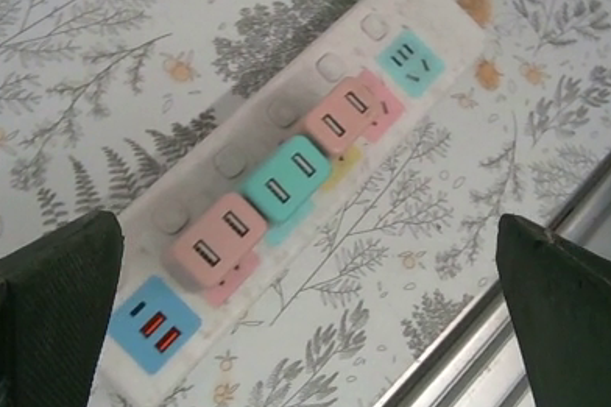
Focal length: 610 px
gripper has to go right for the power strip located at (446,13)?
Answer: yes
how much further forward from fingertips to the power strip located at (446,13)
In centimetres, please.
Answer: ~23.6 centimeters
